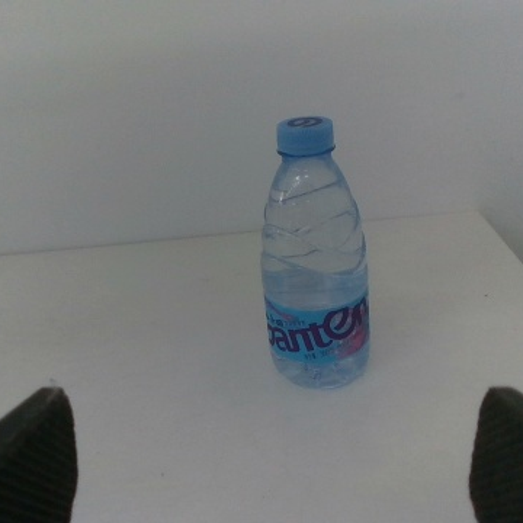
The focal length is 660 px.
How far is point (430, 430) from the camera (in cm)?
37.4
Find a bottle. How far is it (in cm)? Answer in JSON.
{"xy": [315, 270], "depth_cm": 37.3}
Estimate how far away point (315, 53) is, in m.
0.569
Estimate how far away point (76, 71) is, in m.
0.583
